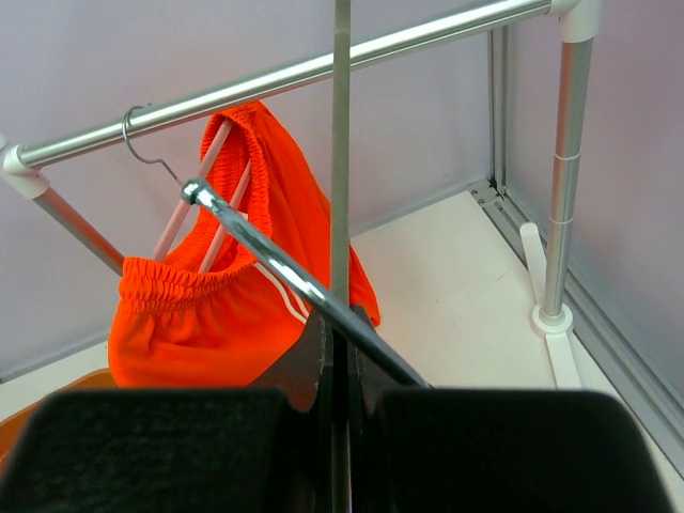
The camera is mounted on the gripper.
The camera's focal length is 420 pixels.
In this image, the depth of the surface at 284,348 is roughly 0.54 m.
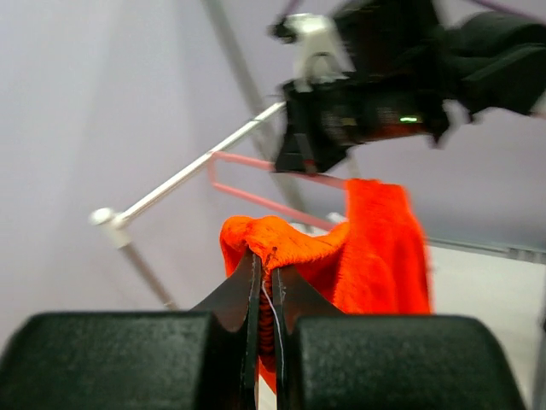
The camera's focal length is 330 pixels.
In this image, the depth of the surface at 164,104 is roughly 0.78 m.
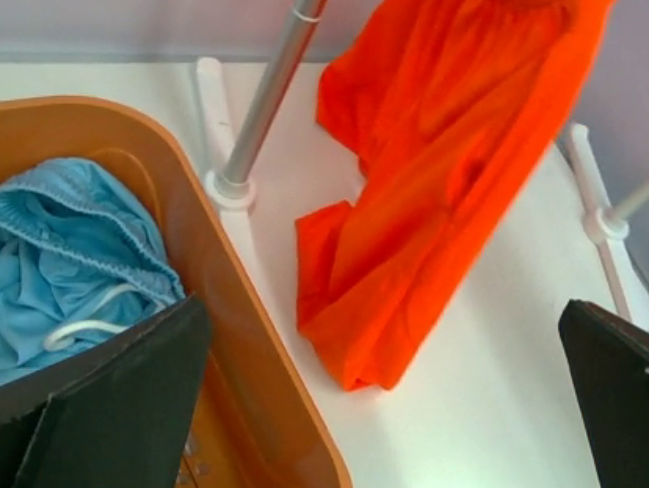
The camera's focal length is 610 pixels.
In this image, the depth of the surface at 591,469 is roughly 0.62 m.
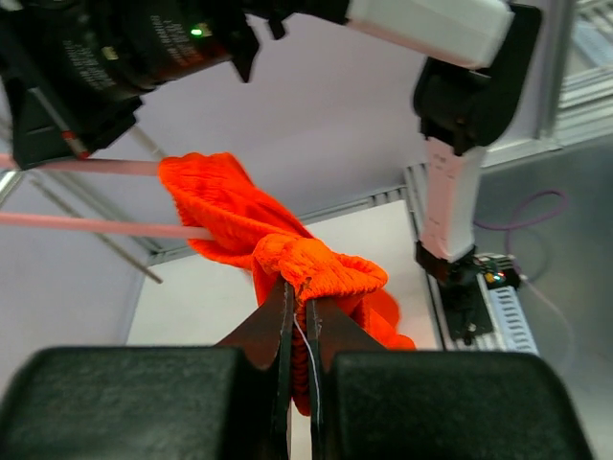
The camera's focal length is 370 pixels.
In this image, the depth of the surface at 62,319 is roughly 0.78 m.
